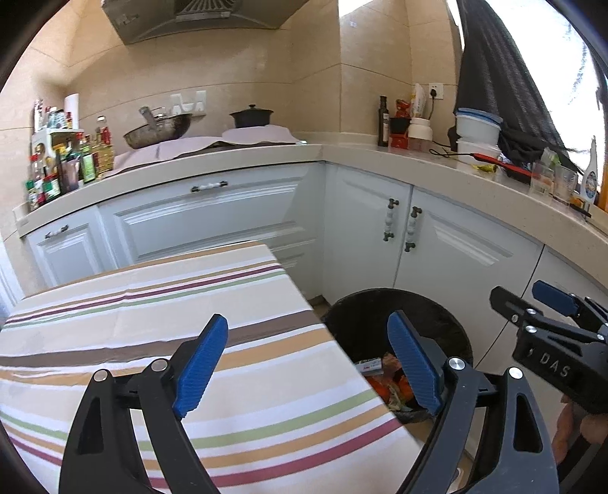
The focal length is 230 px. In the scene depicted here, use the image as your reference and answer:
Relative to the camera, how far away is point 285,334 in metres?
0.269

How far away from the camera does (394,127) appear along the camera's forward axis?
2.928 feet

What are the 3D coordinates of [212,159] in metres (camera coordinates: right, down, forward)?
(-0.284, -0.287, 0.616)

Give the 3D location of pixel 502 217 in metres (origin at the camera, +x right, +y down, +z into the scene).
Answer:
(0.339, -0.065, 0.297)

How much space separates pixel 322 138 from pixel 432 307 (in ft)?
2.822

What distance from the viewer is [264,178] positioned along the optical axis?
0.737m

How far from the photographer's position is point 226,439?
0.149 m

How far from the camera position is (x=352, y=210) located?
743mm

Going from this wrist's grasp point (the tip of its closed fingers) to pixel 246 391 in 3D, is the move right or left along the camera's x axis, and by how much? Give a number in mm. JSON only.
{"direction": "left", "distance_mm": 60}

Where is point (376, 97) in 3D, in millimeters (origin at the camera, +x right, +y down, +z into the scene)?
(305, -696, 825)

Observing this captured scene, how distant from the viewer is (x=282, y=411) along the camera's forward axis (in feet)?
0.594

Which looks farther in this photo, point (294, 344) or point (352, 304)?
point (352, 304)

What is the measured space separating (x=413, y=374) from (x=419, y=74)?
1293mm

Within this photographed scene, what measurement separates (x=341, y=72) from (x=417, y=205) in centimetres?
66.0

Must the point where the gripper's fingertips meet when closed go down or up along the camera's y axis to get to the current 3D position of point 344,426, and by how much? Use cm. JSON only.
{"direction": "down", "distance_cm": 11.9}

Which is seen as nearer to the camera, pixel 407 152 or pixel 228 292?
pixel 228 292

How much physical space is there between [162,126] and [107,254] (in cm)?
49.1

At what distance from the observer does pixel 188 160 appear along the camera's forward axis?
1.907 feet

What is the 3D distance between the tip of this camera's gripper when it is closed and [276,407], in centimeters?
12.5

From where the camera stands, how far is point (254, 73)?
0.964 m

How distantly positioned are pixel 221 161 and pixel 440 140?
3.051ft

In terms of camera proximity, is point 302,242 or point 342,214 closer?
point 342,214

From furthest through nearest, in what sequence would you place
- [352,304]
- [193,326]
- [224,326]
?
[352,304] → [193,326] → [224,326]

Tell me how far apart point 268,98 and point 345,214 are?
861mm

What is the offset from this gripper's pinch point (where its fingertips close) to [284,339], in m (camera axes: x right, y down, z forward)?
(-0.026, 0.065, 0.131)

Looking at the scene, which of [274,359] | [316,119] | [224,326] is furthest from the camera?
[316,119]

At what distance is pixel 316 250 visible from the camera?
38.68 inches
